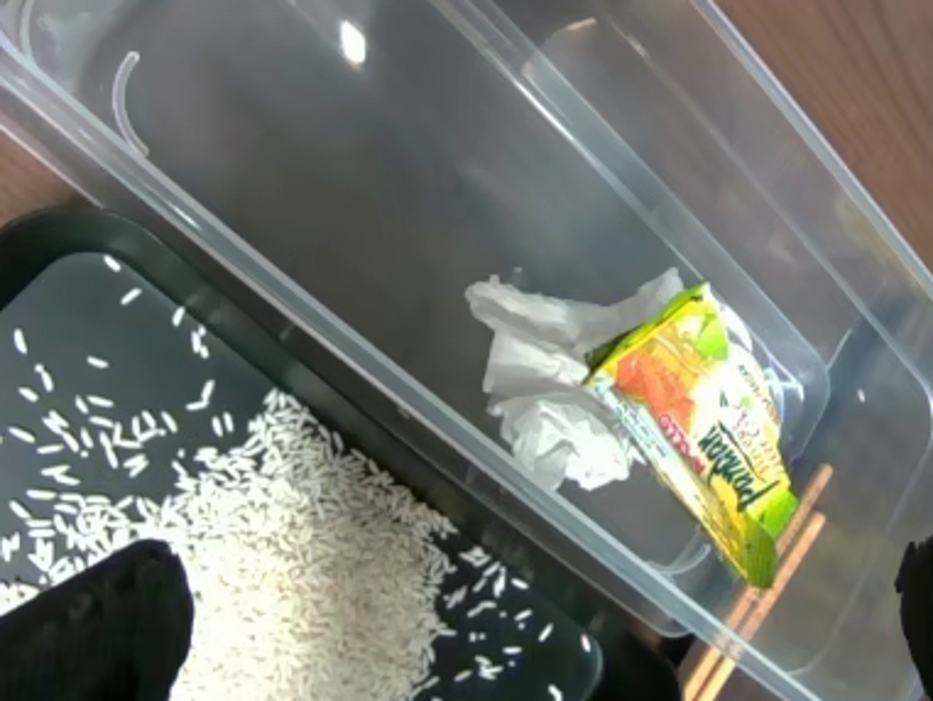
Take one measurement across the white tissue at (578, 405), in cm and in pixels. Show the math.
True size ≈ 6.3 cm
Opposite edges: (574, 301), (582, 483)
Apparent size = √((582 - 574)² + (483 - 301)²) = 182 px
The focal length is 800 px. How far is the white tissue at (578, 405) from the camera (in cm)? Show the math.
Distance from the camera = focal length × true size / apparent size = 800 × 6.3 / 182 = 27.7 cm
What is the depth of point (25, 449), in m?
0.23
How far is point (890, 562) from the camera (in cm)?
28.0
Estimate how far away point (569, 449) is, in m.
0.27
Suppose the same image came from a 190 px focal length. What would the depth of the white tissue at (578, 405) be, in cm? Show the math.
Distance from the camera = focal length × true size / apparent size = 190 × 6.3 / 182 = 6.6 cm
